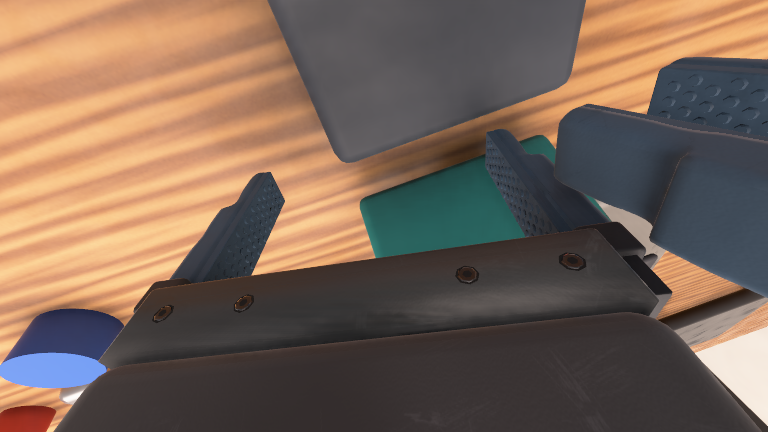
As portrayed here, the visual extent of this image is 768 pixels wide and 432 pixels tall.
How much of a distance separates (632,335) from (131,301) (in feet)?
1.000

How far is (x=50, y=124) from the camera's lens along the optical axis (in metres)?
0.139

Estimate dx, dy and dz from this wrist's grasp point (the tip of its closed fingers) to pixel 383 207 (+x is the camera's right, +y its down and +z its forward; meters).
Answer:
(0.003, 0.020, 0.026)

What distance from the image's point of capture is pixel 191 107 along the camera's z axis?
148 mm

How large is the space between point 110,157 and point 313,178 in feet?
0.353

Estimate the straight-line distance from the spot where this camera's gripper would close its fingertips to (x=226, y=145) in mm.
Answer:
90

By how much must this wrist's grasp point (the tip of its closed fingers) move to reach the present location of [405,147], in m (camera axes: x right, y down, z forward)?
(0.018, -0.022, 0.043)

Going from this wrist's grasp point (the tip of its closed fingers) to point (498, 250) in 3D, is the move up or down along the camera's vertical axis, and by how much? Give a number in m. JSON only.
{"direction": "down", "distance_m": 0.032}

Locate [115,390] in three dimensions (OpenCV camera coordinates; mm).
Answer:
(-51, 33, 54)

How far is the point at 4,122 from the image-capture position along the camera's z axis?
134 mm

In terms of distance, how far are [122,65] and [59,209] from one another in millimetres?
102

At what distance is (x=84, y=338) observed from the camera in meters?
0.209

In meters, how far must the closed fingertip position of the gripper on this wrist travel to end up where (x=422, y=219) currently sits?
0.042

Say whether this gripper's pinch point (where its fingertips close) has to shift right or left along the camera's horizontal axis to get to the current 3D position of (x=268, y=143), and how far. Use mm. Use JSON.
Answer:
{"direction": "left", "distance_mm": 65}

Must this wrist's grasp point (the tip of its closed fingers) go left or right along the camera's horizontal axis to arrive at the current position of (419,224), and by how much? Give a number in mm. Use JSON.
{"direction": "right", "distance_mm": 24}

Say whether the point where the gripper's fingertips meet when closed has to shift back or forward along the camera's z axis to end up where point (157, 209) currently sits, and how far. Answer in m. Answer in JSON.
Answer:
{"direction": "forward", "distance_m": 0.030}

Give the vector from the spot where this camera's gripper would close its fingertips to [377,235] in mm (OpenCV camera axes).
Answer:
(0, 36, 19)

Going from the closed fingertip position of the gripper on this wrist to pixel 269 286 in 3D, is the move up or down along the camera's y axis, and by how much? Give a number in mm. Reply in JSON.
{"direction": "down", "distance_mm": 42}

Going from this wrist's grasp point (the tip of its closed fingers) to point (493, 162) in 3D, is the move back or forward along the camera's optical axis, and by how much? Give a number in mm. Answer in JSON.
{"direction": "back", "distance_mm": 18}

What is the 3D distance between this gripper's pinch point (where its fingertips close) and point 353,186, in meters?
0.057
